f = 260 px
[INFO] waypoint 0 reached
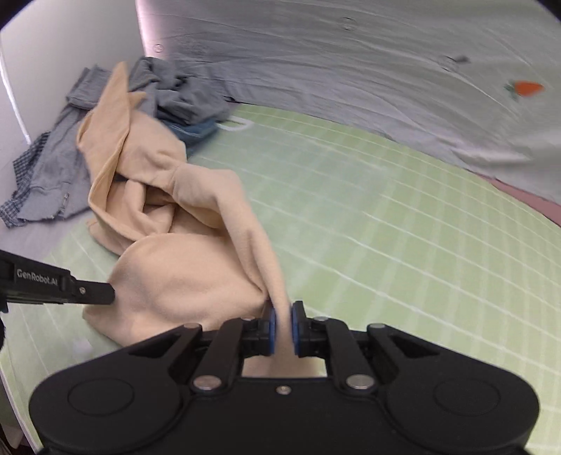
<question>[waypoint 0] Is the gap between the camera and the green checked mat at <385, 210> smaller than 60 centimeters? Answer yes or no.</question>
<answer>Yes.</answer>
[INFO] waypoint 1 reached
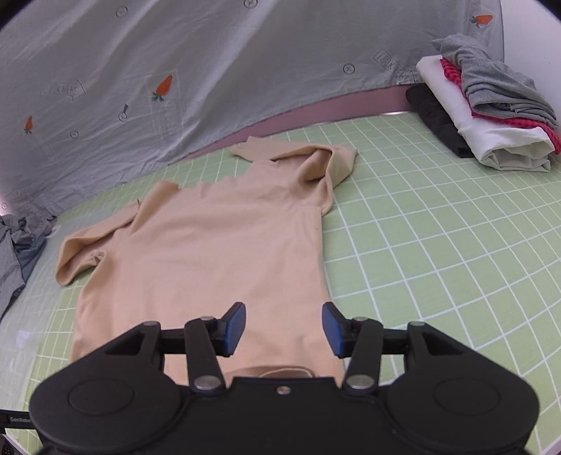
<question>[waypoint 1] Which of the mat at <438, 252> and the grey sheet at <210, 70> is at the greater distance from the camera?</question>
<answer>The grey sheet.</answer>
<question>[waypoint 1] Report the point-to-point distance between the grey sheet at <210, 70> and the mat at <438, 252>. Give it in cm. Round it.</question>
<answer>Approximately 55 centimeters.</answer>
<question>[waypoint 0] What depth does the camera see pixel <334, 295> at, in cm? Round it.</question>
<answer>Approximately 25 centimeters.</answer>
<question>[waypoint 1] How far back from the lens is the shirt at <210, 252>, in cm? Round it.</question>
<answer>Approximately 32 centimeters.</answer>
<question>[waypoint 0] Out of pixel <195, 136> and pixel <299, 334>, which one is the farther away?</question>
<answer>Pixel <195, 136>.</answer>
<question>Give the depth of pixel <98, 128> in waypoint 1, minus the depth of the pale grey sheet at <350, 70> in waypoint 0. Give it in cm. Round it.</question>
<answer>9 centimeters.</answer>
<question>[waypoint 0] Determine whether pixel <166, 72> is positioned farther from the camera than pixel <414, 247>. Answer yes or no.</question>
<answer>Yes.</answer>
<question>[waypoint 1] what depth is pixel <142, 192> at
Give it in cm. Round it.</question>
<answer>Approximately 52 centimeters.</answer>
